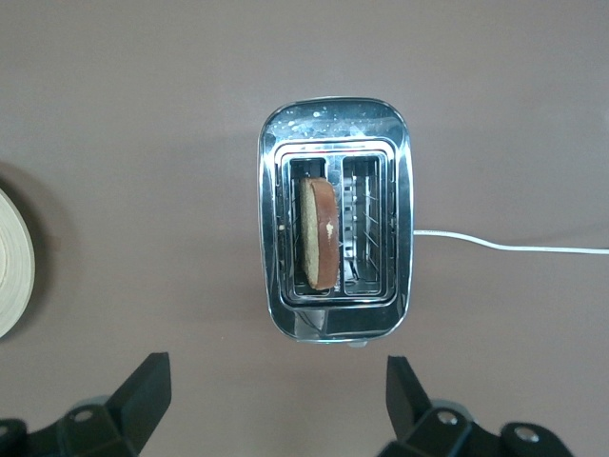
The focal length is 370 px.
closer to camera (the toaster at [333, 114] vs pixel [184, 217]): The toaster at [333, 114].
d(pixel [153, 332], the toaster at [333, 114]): 0.45 meters.
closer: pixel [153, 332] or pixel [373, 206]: Pixel [373, 206].
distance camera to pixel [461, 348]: 0.58 meters.
